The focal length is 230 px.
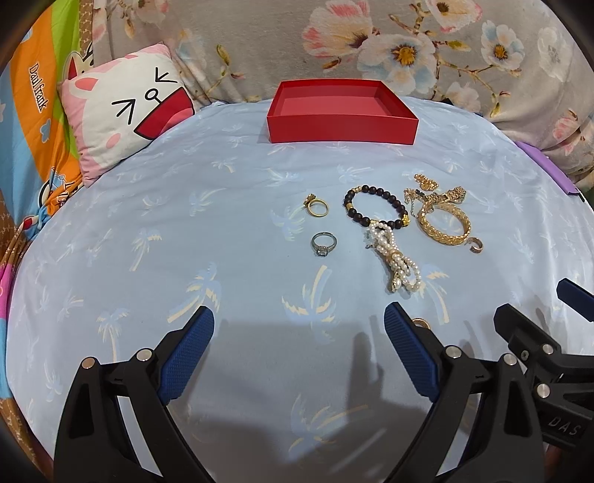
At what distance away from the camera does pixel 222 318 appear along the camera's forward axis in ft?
0.472

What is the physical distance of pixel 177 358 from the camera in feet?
0.233

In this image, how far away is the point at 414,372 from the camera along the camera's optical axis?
0.073 meters

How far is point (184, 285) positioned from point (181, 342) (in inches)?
3.75

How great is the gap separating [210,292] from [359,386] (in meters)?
0.120

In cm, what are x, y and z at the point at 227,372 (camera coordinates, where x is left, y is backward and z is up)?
(4.3, -11.8, -8.0)

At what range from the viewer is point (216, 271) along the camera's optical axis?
171mm

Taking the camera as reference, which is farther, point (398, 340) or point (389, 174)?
point (389, 174)

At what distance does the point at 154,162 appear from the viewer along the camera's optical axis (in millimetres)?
346

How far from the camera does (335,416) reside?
97 millimetres

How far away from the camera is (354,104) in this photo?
0.430 m

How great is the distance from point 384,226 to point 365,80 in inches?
17.63

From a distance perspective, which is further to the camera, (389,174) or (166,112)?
(166,112)

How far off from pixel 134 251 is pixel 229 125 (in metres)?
0.346

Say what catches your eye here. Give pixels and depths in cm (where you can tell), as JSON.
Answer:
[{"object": "gold ring", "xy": [317, 206]}, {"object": "pale blue palm-print bedsheet", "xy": [149, 260], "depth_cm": 18.2}, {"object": "black bead bracelet", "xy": [375, 208]}, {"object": "gold woven bangle", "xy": [444, 225]}, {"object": "silver stone ring", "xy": [324, 243]}, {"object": "open red cardboard box", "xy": [343, 126], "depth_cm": 31.2}]

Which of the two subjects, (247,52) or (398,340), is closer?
(398,340)

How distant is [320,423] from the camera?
0.095 metres

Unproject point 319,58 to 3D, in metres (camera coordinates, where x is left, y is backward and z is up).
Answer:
(-0.056, -0.446, 0.470)
